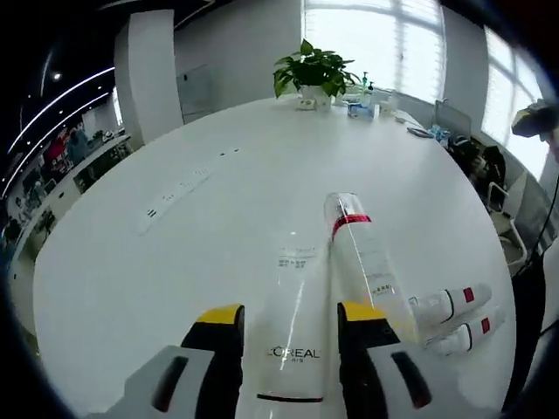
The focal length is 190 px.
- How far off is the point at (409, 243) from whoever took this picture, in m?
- Maybe 0.184m.
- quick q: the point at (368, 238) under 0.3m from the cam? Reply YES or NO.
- YES.
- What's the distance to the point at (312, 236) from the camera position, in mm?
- About 198mm from the camera.
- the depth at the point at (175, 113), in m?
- 1.841m from the camera.
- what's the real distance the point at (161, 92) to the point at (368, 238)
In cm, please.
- About 266.7cm, straight-line.
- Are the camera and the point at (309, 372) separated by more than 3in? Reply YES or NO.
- YES.
